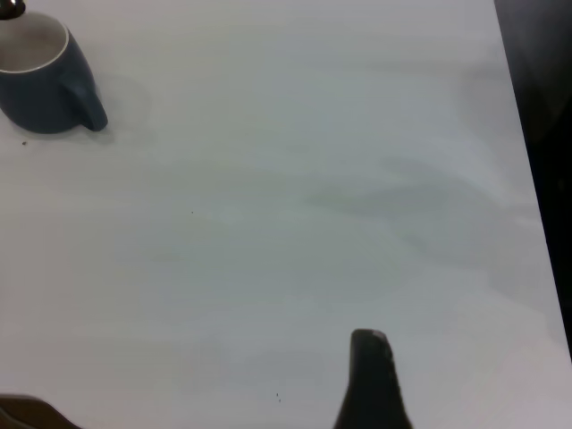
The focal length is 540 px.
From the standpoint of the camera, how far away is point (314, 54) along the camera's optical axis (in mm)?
629

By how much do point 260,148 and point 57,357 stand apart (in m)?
0.273

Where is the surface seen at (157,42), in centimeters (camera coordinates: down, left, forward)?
(-20.3, 14.1, 62.8)

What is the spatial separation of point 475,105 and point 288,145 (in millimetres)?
215

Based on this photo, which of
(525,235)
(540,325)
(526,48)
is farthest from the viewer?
(526,48)

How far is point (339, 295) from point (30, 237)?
0.291 metres

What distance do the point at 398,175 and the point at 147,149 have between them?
0.258 m

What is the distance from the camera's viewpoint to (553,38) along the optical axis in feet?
3.018

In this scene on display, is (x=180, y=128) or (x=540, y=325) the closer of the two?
(x=540, y=325)

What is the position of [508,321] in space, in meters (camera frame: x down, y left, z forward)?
(0.092, -0.203, 0.490)

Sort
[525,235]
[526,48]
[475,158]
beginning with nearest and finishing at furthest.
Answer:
[525,235]
[475,158]
[526,48]

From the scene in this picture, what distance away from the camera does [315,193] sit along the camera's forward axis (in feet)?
1.784

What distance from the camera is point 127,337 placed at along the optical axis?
1.543 feet

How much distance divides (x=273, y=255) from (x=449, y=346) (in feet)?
0.576

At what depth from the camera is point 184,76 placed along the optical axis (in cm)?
60.6

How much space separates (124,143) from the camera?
0.562 m

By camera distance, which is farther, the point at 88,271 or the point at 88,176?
the point at 88,176

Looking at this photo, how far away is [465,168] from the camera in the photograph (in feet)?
1.853

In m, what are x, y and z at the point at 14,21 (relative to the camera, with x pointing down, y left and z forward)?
(-0.186, 0.249, 0.513)

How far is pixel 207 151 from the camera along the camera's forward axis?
22.10 inches

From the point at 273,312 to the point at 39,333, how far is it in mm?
200

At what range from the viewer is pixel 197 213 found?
0.528 metres

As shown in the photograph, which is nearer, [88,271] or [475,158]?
[88,271]
